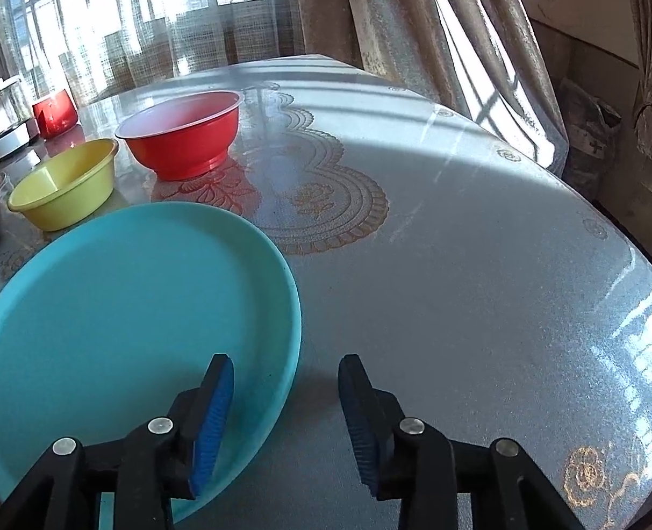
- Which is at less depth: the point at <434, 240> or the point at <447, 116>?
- the point at <434, 240>
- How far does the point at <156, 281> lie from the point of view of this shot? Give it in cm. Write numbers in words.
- seventeen centimetres
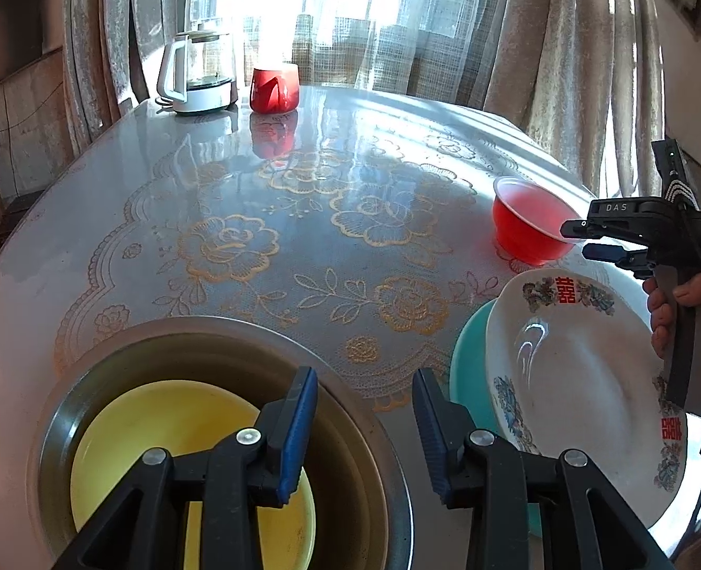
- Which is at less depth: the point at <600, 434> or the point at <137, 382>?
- the point at <137, 382>
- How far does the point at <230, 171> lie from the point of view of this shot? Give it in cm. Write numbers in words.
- thirty-five centimetres
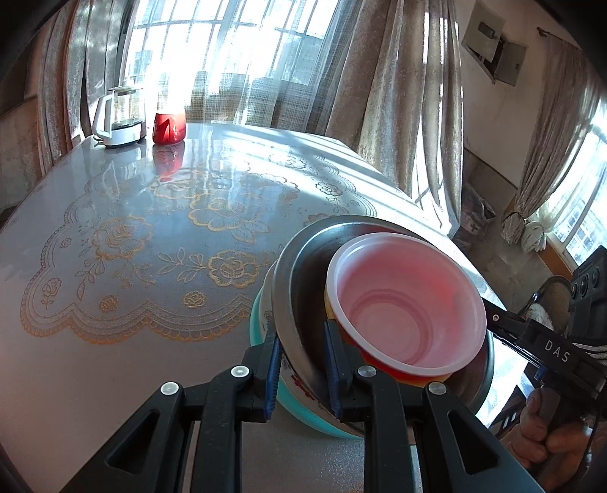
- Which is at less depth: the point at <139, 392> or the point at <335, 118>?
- the point at <139, 392>
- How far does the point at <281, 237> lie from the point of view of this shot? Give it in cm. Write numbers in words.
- thirty-one centimetres
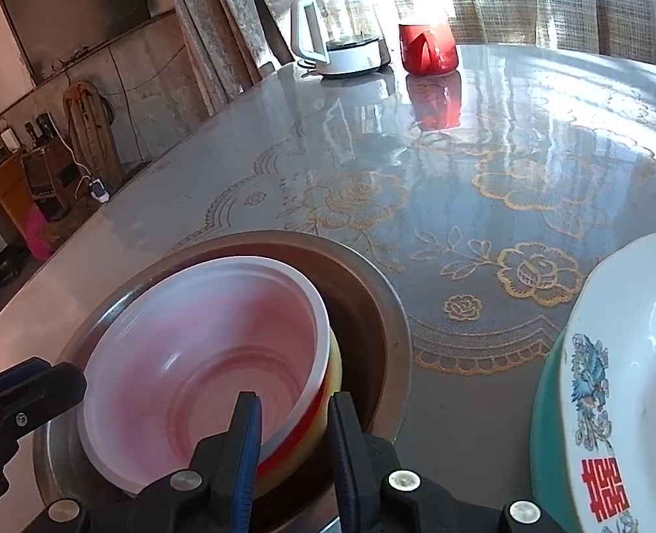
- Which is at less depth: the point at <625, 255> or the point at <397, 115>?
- the point at <625, 255>
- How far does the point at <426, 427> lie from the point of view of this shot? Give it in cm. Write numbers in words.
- seventeen centimetres
